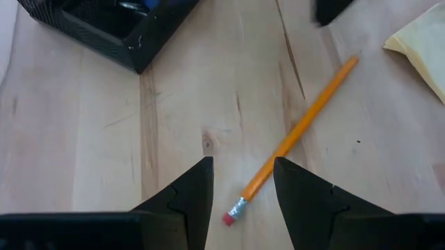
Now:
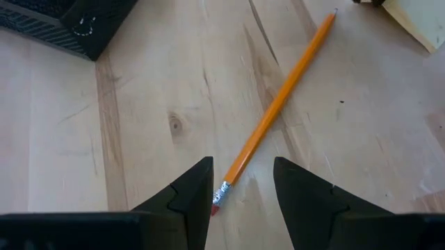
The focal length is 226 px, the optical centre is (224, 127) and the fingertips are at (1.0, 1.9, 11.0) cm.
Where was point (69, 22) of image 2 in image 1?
[128, 43]
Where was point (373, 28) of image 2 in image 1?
[393, 74]
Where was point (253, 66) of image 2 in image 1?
[282, 98]
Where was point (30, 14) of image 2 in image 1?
[97, 31]
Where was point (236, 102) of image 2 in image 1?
[263, 130]
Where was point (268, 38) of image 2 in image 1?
[299, 75]
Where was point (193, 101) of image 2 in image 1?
[225, 123]
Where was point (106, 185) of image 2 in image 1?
[142, 192]
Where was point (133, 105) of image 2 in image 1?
[171, 120]
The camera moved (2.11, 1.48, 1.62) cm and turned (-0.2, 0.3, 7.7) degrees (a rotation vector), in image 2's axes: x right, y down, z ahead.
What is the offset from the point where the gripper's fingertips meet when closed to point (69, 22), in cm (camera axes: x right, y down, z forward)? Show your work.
Same point in image 1: (128, 43)
Lens distortion: small
With the camera's turn undone = (128, 43) rotated by (0.2, -0.3, -7.7) degrees = (116, 56)
Disparity in x = 116 - 69 = 47 px
Pixels from centre = 116 - 224 = -108 px
Depth = (focal length * move right - pixels from centre * move ahead) / disparity = (226 * 2.11 - (-108) * 1.62) / 47 = (476.86 - (-174.96)) / 47 = 651.82 / 47 = 13.9 cm
Right of the camera ~ -9.7 cm
Down from the camera ~ -6.5 cm
From the fingertips = (right, down, depth) - fingertips = (-9.7, -6.5, 13.9) - (1.0, 1.9, 11.0) = (-10.7, -8.4, 2.9) cm
Between the fingers? no
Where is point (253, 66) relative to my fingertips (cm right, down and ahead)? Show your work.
Same point in image 1: (282, 98)
Lens distortion: small
With the camera's turn undone = (282, 98) rotated by (0.2, -0.3, -7.7) degrees = (276, 90)
Disparity in y = 90 - 66 = 24 px
Pixels from centre = 90 - 127 = -37 px
Depth = (focal length * move down - pixels from centre * move ahead) / disparity = (226 * 1.48 - (-37) * 1.62) / 24 = (334.48 - (-59.94)) / 24 = 394.42 / 24 = 16.4 cm
Right of the camera = (x - centre x) * depth / focal length = (253 - 224) * 16.4 / 226 = 2.1 cm
Down from the camera = (y - centre y) * depth / focal length = (66 - 127) * 16.4 / 226 = -4.4 cm
From the fingertips = (right, down, depth) - fingertips = (2.1, -4.4, 16.4) - (1.0, 1.9, 11.0) = (1.1, -6.3, 5.4) cm
Between the fingers? no
